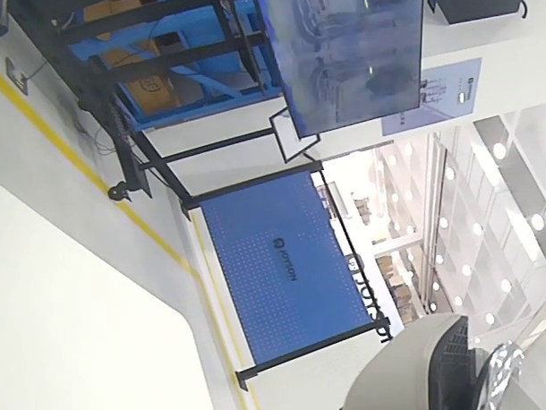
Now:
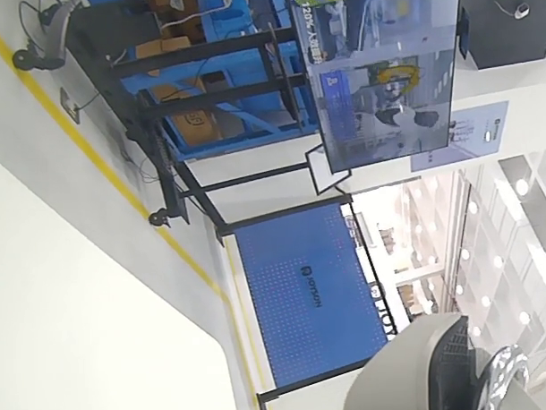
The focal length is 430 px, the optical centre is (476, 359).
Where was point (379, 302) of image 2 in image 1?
[356, 274]
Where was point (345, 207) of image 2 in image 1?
[315, 175]
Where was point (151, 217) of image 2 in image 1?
[111, 192]
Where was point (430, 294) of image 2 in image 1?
[410, 264]
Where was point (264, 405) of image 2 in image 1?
[244, 383]
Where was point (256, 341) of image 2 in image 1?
[231, 318]
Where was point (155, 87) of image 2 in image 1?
[106, 52]
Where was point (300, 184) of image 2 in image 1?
[266, 152]
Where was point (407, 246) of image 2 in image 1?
[384, 216]
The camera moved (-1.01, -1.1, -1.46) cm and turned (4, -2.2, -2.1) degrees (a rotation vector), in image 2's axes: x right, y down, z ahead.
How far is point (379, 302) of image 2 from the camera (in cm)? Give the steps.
Match in image 1: (356, 274)
Lens distortion: small
Corrected for the turn = (356, 274) rotated by (-4, 2.2, 2.1) degrees = (377, 302)
Disparity in x = 377 - 379 = -2 px, too small to triangulate
Depth: about 357.5 cm
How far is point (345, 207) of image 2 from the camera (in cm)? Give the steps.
Match in image 1: (315, 175)
Lens distortion: small
Corrected for the turn = (315, 175) rotated by (-4, 2.2, 2.1) degrees = (344, 206)
Disparity in x = 344 - 345 = -1 px, too small to triangulate
Depth: about 368.8 cm
